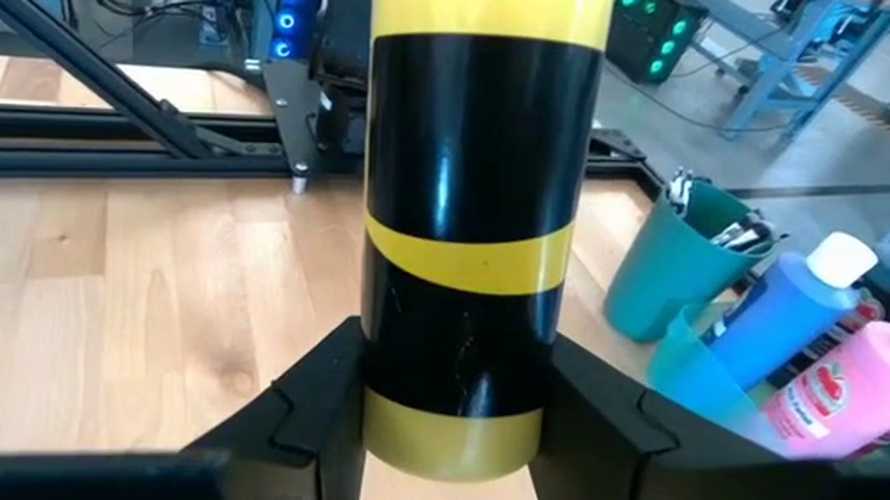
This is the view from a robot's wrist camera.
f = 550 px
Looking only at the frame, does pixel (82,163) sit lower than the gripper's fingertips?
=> no
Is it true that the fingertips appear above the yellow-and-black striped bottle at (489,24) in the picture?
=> no
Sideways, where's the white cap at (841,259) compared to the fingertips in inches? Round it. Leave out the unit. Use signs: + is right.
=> 10
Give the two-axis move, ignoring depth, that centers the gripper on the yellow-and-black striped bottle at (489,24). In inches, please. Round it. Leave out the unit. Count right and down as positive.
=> (0, -2)
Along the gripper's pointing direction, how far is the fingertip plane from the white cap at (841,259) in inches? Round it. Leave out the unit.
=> 8
